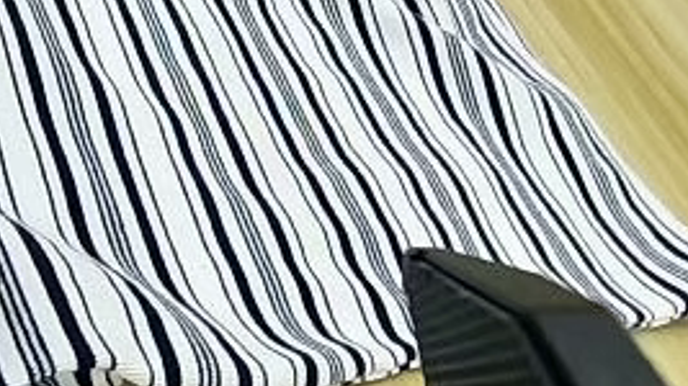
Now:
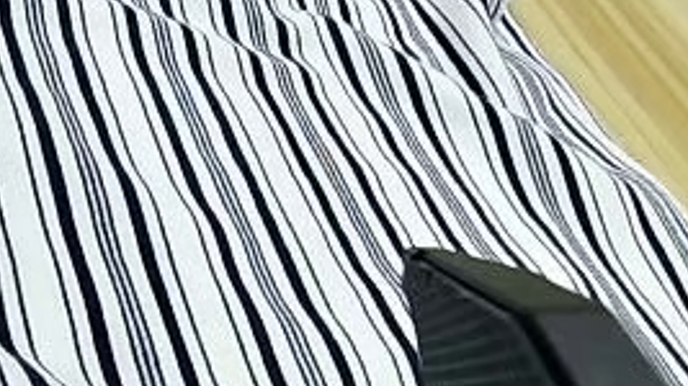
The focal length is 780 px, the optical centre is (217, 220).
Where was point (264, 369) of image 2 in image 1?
[213, 235]
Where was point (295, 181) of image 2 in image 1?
[245, 85]
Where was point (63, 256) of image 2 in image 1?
[41, 141]
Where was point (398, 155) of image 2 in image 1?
[338, 65]
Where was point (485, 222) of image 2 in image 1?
[414, 126]
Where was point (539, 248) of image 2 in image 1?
[460, 148]
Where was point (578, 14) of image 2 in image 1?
out of view
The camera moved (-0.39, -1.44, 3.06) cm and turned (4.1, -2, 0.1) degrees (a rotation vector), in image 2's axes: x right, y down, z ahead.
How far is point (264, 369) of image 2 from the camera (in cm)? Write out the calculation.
Same point in image 1: (213, 235)
Lens distortion: small
With the camera's turn undone = (213, 235) rotated by (-4.1, 2, -0.1) degrees = (240, 291)
Shift in y = 291 - 369 = -78 px
Pixels from centre = 291 - 220 = 71 px
Depth = (focal length * move down - pixels from centre * move ahead) / shift = (780 * (-1.44) - 71 * 3.06) / (-78) = (-1123.2 - 217.26) / (-78) = -1340.46 / (-78) = 17.2 cm
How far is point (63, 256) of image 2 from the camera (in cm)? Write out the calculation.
Same point in image 1: (41, 141)
Lens distortion: small
With the camera's turn undone = (41, 141) rotated by (-4.1, 2, -0.1) degrees = (70, 198)
Shift in y = 198 - 256 = -58 px
Pixels from centre = 198 - 220 = -22 px
Depth = (focal length * move down - pixels from centre * move ahead) / shift = (780 * (-1.44) - (-22) * 3.06) / (-58) = (-1123.2 - (-67.32)) / (-58) = -1055.88 / (-58) = 18.2 cm
